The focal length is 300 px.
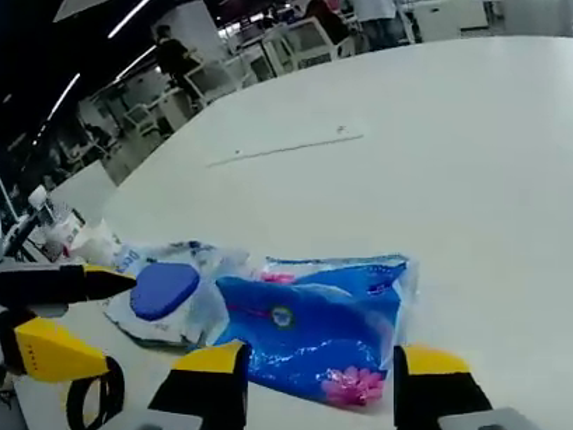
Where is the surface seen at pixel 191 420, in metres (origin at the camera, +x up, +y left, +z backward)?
(-0.048, 0.024, -0.055)

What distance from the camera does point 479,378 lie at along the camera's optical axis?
0.395 feet

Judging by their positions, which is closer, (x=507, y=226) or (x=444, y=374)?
(x=444, y=374)

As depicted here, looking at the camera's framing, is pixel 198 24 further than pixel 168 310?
Yes

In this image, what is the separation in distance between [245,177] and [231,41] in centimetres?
532.3

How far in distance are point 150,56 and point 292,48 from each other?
3.803m

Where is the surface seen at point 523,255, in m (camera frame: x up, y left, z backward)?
(-0.029, -0.167, -0.159)

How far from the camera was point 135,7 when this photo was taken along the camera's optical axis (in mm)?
3539

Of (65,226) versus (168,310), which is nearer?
(168,310)

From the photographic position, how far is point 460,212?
0.710 feet

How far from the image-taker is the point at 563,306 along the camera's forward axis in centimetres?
11.7

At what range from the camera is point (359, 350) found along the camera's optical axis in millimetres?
161

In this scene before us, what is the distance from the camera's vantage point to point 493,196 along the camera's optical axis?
210mm

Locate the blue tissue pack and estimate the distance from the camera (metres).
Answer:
[311,325], 0.186 metres

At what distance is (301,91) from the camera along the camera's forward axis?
69.2 centimetres

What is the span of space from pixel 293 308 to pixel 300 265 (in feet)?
0.203

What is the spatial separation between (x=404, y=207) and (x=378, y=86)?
37.9 centimetres

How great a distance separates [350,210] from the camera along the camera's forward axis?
27.9cm
